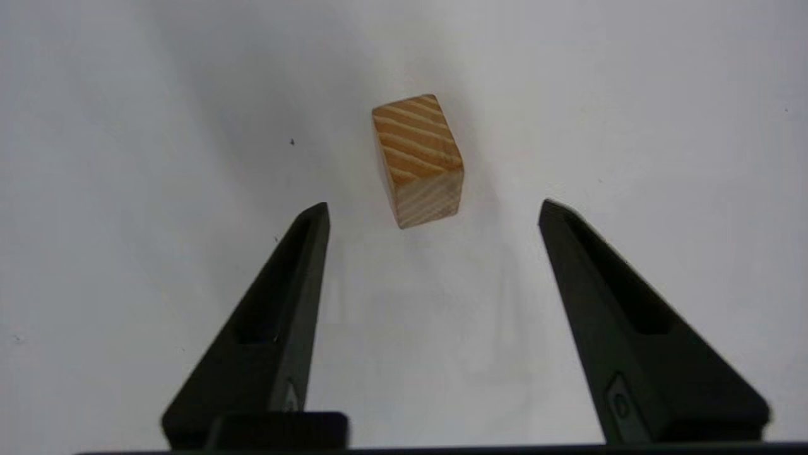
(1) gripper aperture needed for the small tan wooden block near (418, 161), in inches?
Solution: 1.0in
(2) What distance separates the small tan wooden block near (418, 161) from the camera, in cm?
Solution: 13.4cm
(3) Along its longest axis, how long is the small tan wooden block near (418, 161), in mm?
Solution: 47mm
